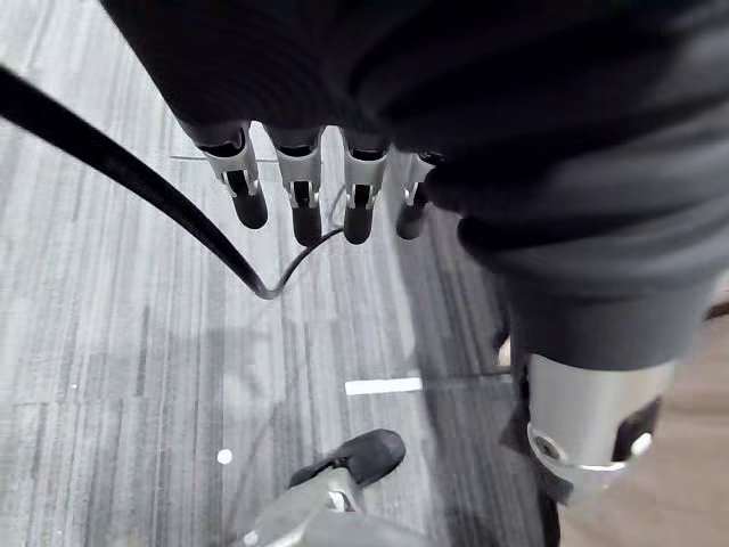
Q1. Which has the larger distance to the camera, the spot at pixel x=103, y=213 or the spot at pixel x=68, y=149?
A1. the spot at pixel x=103, y=213

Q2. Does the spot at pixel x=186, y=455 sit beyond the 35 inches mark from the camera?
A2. no

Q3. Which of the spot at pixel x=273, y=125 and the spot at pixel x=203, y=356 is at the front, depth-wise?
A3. the spot at pixel x=273, y=125

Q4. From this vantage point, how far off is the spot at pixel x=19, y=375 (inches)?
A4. around 20.1 inches

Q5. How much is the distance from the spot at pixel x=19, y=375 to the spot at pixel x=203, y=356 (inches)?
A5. around 10.1 inches

